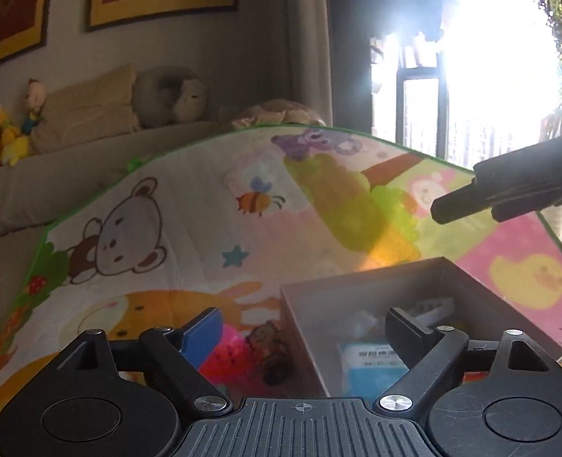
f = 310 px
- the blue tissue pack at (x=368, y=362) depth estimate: 22.7 cm
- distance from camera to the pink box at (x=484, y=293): 26.4 cm
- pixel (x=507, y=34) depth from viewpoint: 140.9 cm
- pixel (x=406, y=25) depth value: 150.6 cm
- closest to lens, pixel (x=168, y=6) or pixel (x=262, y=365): pixel (x=262, y=365)
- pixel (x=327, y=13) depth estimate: 76.8 cm
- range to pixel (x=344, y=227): 49.3 cm
